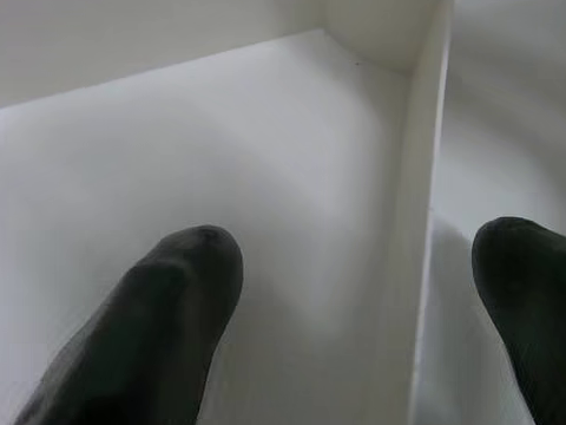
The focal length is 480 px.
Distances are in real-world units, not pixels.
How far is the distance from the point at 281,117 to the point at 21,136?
7.1cm

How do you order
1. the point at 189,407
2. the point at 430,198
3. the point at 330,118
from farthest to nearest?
the point at 330,118, the point at 430,198, the point at 189,407

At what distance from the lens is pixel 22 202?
5.02 inches

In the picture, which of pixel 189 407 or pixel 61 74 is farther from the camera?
pixel 61 74

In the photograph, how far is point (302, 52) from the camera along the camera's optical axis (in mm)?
146

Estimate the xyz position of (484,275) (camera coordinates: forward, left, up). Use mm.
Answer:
(91, -39, -12)

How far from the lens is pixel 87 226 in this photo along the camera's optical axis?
124 millimetres

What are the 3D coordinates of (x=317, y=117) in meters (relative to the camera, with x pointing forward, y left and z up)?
(0.137, -0.010, 0.027)

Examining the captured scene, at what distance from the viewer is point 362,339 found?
0.347 feet

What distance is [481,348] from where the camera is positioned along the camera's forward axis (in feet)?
0.32

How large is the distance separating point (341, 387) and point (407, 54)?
0.09m

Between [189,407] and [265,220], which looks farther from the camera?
[265,220]

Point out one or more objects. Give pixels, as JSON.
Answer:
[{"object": "tabletop rib", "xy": [407, 282]}]

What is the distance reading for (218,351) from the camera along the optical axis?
0.10 m

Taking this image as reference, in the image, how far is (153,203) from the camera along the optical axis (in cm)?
12.7

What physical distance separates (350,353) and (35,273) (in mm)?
76

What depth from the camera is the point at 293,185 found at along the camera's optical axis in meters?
0.13

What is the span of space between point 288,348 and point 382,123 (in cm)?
6.8
